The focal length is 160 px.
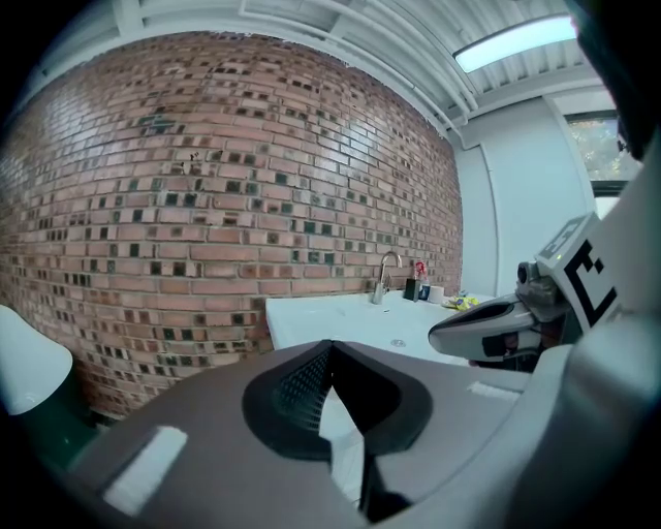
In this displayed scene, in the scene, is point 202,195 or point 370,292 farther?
point 370,292

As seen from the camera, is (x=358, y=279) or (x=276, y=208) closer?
(x=276, y=208)

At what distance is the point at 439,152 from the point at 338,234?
153.6 cm

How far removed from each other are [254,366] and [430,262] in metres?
1.27

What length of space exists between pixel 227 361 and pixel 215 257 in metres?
0.41

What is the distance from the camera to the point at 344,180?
68.6 centimetres

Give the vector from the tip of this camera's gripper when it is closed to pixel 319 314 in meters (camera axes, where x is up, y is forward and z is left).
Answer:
(-0.136, 0.450, 0.045)

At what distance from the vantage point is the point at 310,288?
639 millimetres

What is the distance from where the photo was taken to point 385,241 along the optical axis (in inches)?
32.36

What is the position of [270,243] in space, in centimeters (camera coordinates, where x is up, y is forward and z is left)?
(7.6, 55.6, 22.2)

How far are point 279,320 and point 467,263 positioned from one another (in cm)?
187.5

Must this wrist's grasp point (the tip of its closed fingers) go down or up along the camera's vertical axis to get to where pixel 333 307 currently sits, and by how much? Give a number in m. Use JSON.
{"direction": "down", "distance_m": 0.129}

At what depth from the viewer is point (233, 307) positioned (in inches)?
19.89

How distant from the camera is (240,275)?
51.3 cm

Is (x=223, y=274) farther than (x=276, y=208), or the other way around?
(x=276, y=208)

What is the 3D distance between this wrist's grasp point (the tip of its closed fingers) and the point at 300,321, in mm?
412

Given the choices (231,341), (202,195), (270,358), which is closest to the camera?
(270,358)

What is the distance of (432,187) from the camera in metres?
1.06

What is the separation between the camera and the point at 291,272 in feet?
1.97

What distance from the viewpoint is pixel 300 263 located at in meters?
0.61

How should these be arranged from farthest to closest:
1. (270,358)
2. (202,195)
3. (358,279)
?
(358,279) > (202,195) > (270,358)

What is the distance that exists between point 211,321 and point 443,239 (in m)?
1.62

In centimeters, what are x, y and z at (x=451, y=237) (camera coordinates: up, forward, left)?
(25.0, 123.8, -115.2)

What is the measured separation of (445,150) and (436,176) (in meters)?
0.63

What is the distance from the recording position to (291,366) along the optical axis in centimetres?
6.5

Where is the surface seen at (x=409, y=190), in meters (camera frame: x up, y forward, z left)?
(0.486, 0.912, -0.530)

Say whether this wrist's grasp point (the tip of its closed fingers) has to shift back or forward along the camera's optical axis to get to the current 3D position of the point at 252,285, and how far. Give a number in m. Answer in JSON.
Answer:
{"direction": "forward", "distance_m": 0.424}
